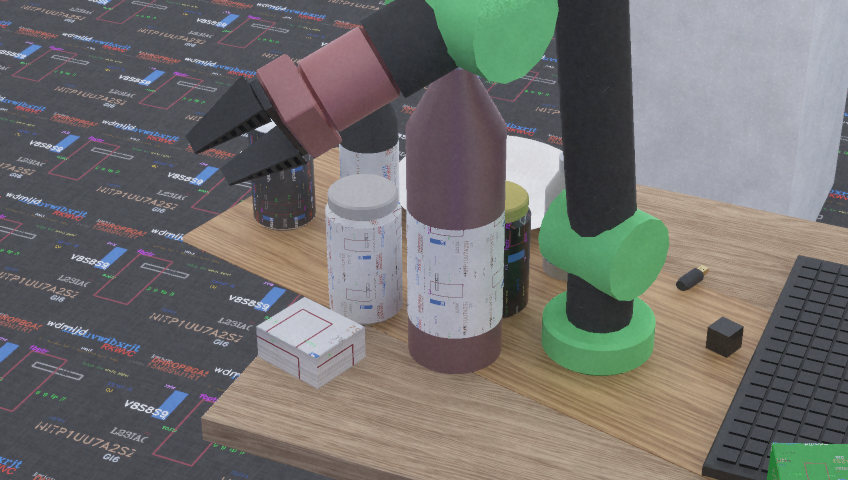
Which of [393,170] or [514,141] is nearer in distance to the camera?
[393,170]

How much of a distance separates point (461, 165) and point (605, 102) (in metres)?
0.13

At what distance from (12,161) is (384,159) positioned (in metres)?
2.09

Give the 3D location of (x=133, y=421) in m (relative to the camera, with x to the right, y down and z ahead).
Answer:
(-0.491, 0.307, 2.779)

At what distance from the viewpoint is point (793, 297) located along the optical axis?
1.59 meters

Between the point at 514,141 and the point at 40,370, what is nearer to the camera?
the point at 514,141

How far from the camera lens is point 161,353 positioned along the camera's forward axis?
294.5cm

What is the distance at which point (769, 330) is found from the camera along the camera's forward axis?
154.2 cm

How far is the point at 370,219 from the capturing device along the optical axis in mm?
1511

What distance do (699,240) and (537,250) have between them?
17.0 cm

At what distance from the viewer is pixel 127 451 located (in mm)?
2711

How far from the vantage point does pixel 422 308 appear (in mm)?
1484

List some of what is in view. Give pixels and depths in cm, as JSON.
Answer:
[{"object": "box", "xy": [311, 342], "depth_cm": 149.1}, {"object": "block", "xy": [724, 337], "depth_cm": 151.9}]

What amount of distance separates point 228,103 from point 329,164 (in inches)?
30.73

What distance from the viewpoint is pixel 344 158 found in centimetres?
164.3

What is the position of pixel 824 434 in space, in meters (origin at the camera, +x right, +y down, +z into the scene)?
(0.343, 0.166, 1.406)

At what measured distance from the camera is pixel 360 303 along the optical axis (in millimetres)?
1556

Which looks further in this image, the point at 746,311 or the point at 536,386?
the point at 746,311
